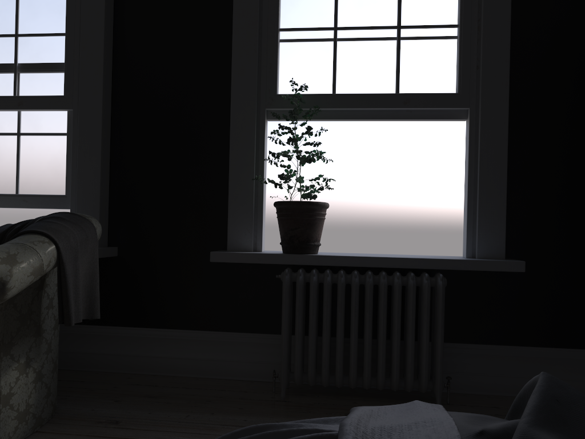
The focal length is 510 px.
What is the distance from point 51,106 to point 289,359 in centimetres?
248

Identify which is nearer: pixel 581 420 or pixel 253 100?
pixel 581 420

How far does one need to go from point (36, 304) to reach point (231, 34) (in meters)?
2.25

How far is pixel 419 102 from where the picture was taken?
133 inches

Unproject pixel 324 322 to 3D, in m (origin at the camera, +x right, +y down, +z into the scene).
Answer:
(0.20, 0.58, 3.17)

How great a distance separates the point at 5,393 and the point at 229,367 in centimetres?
154

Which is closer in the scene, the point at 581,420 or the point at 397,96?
the point at 581,420

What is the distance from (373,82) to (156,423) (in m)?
2.52

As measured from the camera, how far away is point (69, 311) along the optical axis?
2.38 metres

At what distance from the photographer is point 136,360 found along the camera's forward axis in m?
3.67

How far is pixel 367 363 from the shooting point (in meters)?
3.13

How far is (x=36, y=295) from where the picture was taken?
8.29 feet

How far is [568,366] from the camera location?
11.0 feet

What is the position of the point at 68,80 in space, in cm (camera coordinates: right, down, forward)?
(-162, -108, 366)

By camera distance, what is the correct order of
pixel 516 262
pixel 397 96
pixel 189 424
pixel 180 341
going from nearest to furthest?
1. pixel 189 424
2. pixel 516 262
3. pixel 397 96
4. pixel 180 341

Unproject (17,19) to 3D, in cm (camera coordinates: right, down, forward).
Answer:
(-203, -154, 373)

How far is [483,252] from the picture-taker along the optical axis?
329cm

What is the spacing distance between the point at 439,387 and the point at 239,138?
6.78 ft

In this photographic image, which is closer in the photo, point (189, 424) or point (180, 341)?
point (189, 424)

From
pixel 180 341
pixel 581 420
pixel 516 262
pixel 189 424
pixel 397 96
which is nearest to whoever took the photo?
pixel 581 420

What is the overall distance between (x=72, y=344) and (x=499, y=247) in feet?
10.1

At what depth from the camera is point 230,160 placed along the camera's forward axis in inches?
137

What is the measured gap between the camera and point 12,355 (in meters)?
2.37
